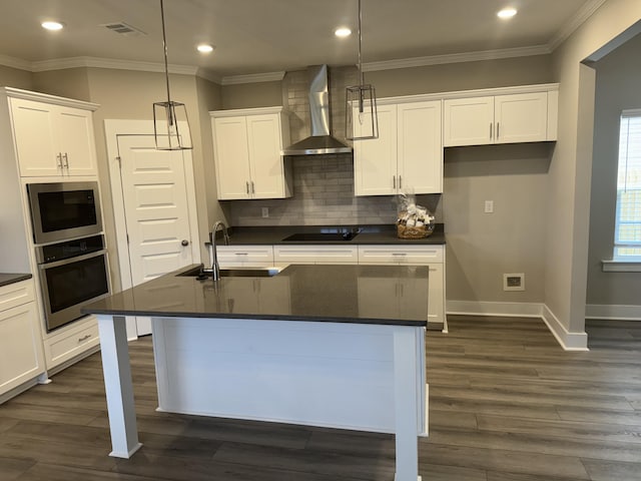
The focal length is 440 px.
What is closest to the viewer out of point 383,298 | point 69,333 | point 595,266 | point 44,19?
point 383,298

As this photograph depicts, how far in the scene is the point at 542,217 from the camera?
4.30 m

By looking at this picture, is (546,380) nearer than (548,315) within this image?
Yes

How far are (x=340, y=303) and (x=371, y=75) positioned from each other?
10.1 feet

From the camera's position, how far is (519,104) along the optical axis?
392 cm

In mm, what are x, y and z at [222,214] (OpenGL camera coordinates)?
(-1054, 276, -4770)

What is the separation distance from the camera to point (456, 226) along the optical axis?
14.7ft

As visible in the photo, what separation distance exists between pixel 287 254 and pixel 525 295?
2425 millimetres

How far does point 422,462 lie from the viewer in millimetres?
2271

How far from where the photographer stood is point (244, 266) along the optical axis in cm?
441

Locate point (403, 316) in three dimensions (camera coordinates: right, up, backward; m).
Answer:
(0.35, -0.32, -1.86)

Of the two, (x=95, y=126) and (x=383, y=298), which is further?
(x=95, y=126)

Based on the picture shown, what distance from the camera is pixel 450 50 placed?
405 cm

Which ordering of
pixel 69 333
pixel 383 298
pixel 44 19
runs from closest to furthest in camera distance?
pixel 383 298
pixel 44 19
pixel 69 333

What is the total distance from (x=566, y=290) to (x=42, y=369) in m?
4.20

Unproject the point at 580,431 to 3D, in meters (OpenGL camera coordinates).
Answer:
(1.46, -1.07, -2.48)

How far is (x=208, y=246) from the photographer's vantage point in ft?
14.5

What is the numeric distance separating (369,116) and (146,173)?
84.3 inches

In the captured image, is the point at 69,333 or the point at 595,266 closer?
the point at 69,333

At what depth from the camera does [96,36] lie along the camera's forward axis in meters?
3.34

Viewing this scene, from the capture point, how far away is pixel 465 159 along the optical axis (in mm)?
4379

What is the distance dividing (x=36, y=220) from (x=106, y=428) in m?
1.63

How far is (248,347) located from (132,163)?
92.8 inches
